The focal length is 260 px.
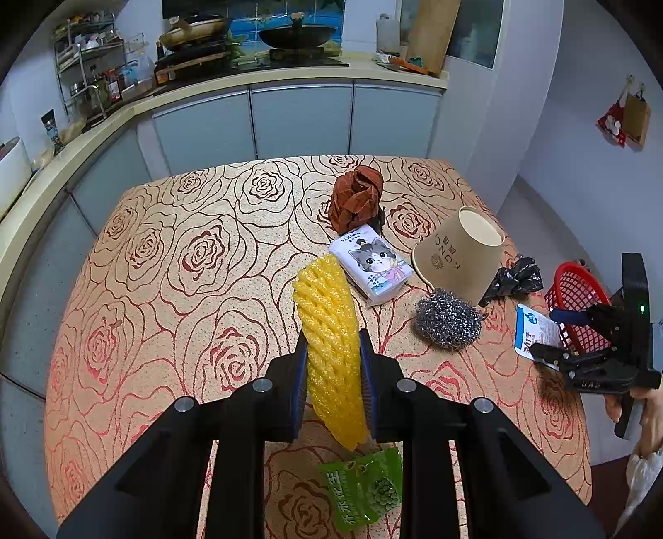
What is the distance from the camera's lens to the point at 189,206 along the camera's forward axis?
0.326 m

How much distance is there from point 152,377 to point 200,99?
853 millimetres

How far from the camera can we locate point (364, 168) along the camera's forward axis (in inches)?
8.88

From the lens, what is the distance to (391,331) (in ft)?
0.734

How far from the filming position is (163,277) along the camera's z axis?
0.249 metres

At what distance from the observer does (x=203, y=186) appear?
0.356 m

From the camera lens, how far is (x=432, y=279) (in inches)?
9.67

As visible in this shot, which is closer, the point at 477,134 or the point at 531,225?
the point at 477,134

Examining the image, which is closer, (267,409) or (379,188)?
(267,409)

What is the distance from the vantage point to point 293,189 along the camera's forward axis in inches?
13.72

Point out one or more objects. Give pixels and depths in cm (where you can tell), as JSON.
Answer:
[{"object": "rose-patterned table", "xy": [174, 265], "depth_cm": 26.0}, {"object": "green snack packet", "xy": [365, 489], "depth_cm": 12.9}, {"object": "cat-print tissue pack", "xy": [373, 265], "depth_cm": 23.2}, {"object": "brown crumpled wrapper", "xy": [356, 199], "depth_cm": 23.5}, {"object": "yellow foam fruit net", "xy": [327, 324]}]

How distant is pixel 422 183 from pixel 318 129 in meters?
0.632

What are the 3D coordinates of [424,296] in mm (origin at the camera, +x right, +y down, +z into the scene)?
(95, 21, 248)

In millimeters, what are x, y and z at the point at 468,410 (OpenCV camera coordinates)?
(43, 42, 64)

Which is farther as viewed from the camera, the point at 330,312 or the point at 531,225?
the point at 531,225

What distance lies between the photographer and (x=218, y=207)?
0.323 metres

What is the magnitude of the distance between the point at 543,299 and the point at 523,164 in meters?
2.272

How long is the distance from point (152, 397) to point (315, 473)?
156 millimetres
